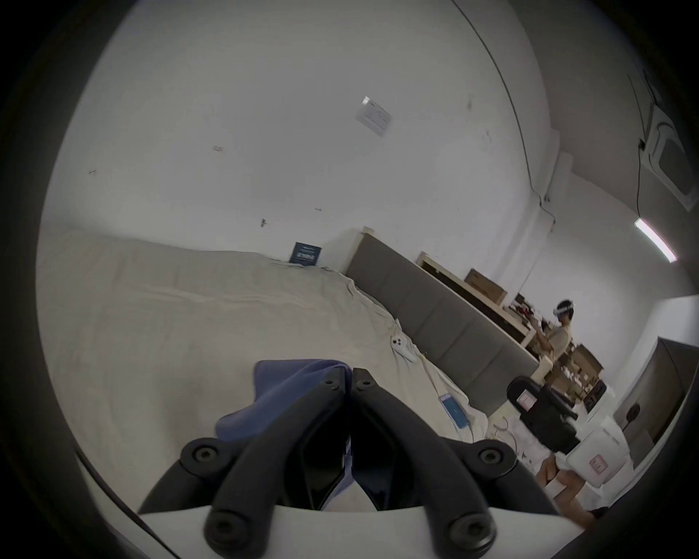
Question: At what distance from the camera does the point at (503,339) appear in m? Digits only.
Answer: 0.592

Question: the depth at the point at (525,345) in m? Digits only.
Answer: 1.130

Question: Is the point at (375,340) farther from the camera than the point at (406,239), or is it the other way around?
Answer: point at (406,239)

